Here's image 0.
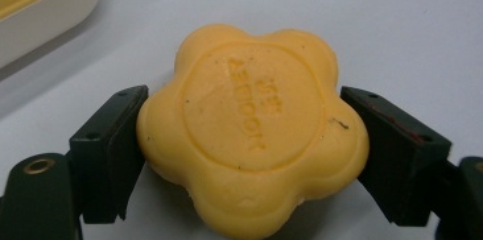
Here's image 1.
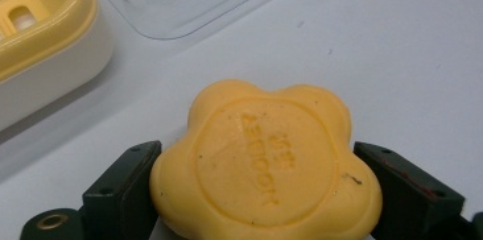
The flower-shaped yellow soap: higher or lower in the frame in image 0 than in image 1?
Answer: Higher.
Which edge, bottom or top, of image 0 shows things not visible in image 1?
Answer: Bottom.
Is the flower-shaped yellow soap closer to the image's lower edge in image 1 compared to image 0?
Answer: Yes.
